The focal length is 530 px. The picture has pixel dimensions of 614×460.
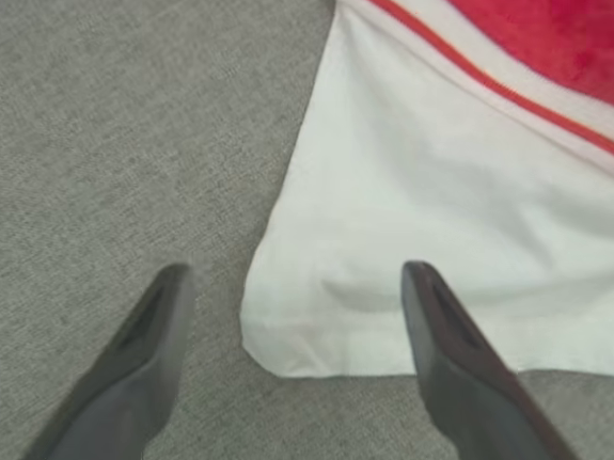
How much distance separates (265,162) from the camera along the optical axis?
160 millimetres

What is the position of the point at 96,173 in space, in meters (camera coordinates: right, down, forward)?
(-0.064, -0.017, 0.156)

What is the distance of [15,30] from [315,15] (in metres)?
0.095

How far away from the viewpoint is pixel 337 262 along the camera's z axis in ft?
0.508

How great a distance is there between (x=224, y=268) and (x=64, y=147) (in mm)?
62

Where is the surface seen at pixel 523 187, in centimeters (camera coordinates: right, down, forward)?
(6.4, -1.3, 15.9)

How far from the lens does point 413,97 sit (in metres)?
0.158

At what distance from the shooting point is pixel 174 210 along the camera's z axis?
0.157m

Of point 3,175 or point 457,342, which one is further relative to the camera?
point 3,175

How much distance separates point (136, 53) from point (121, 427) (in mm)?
126

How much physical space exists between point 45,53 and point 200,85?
0.163 ft

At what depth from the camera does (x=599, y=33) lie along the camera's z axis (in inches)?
6.27

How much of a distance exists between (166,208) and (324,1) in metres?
0.082

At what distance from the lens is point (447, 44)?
0.158m

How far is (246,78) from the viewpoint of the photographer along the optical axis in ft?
0.532

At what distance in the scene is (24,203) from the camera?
0.153m

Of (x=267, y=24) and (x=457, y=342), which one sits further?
(x=267, y=24)

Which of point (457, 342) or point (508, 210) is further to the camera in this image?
point (508, 210)

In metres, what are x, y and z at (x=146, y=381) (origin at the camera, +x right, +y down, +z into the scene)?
(-0.024, 0.023, 0.076)

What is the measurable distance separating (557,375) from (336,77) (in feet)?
0.387

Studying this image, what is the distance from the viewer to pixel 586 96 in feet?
0.511
